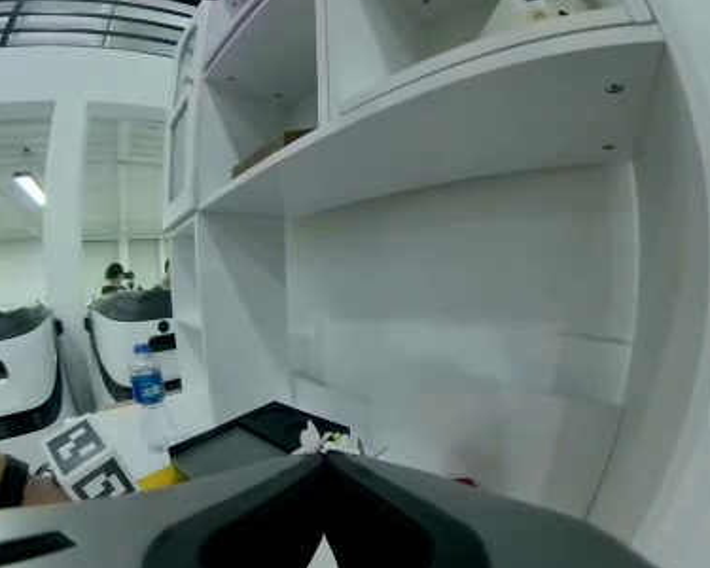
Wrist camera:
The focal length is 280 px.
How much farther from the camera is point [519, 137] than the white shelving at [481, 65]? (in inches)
3.8 inches
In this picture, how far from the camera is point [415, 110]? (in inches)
9.2 inches
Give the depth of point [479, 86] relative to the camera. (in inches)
7.5 inches
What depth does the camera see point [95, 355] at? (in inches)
39.2 inches
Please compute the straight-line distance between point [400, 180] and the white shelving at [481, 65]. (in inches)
10.7 inches
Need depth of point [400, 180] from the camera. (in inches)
17.4 inches
